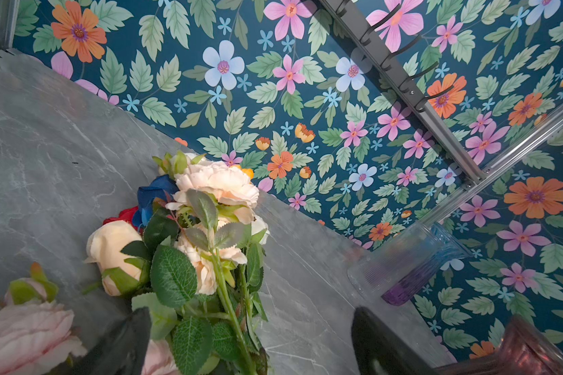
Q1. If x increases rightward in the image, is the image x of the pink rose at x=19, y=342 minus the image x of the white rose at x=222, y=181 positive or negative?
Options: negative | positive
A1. negative

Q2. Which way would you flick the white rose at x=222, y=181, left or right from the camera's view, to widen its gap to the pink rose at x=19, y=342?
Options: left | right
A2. right

